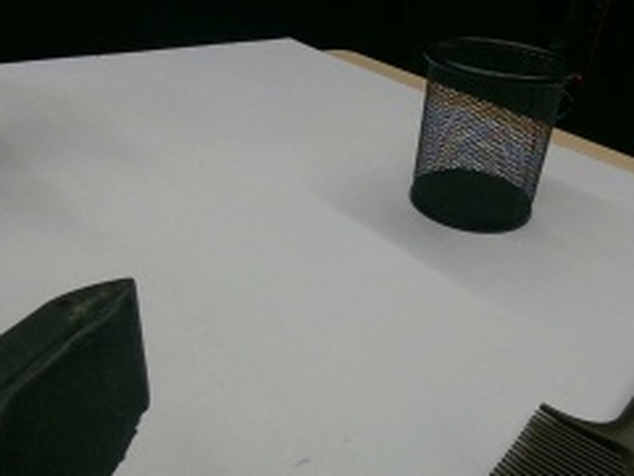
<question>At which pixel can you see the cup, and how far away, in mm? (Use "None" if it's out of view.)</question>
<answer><487, 135>, 321 mm</answer>
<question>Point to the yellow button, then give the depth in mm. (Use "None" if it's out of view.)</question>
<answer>None</answer>
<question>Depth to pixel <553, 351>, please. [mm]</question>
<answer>259 mm</answer>
